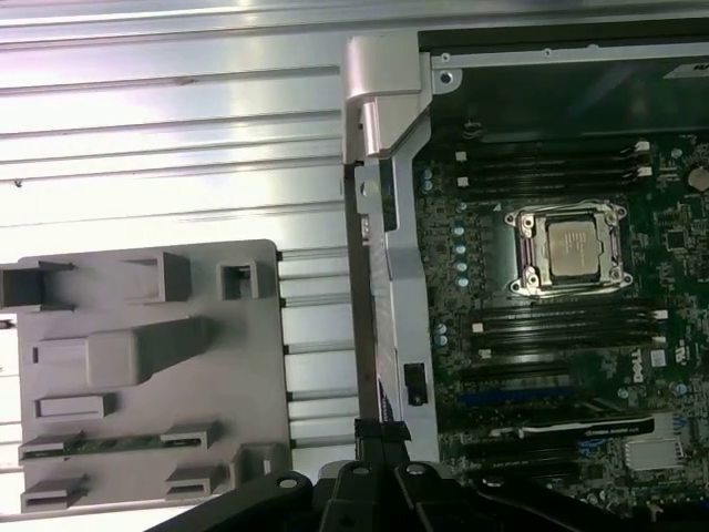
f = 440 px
[request] What's the extra depth of the slatted table located at (x=166, y=133) beyond the surface at (x=474, y=120) (cm)? Format: JSON
[reply] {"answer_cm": 6.6}
[request] What's the extra depth of the surface at (x=399, y=20) beyond the surface at (x=635, y=50) (cm)? Format: JSON
[reply] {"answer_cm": 16.7}
[request] What's the depth to the surface at (x=317, y=41) (cm)? Format: JSON
[reply] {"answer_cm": 37.9}
[request] Estimate how far from the lens the surface at (x=202, y=223) is. Report lengths in cm. Format: JSON
[reply] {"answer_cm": 37.3}
